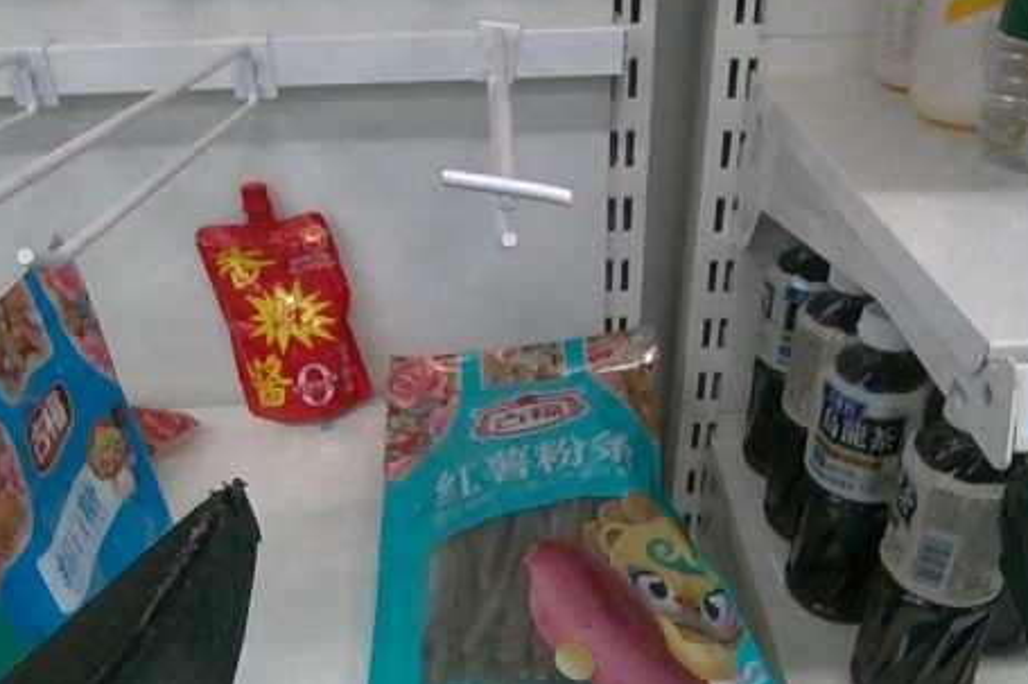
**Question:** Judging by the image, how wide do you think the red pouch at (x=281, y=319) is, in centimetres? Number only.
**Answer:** 9.1

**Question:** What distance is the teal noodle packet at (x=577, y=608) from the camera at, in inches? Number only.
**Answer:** 17.6

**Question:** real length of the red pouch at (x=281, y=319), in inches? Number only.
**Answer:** 6.9

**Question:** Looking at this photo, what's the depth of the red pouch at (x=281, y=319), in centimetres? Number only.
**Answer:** 63.9

